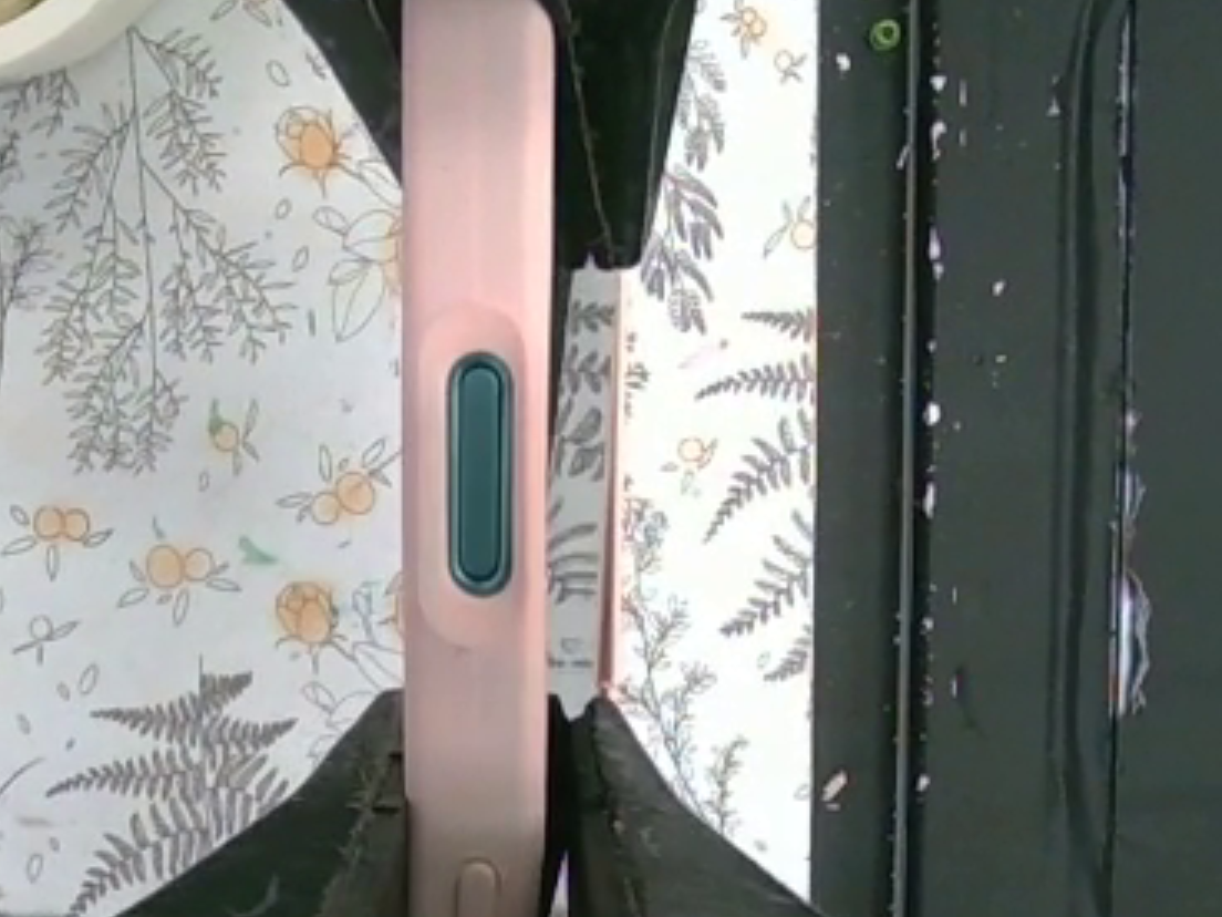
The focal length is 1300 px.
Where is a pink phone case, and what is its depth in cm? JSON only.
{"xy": [479, 44], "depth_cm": 9.8}
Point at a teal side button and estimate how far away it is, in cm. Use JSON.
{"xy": [479, 390], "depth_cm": 10.2}
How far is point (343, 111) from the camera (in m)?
0.383
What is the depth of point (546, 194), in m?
0.100
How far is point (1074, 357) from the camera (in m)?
0.394
